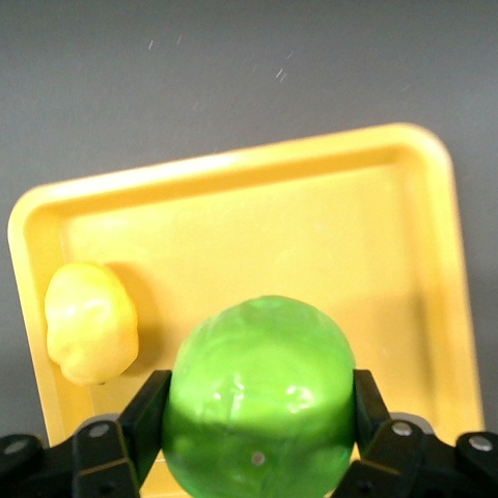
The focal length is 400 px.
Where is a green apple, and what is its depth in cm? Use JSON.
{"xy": [259, 400], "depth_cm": 11.7}
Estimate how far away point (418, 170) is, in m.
0.289
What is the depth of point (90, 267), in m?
0.280
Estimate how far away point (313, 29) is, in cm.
30.1
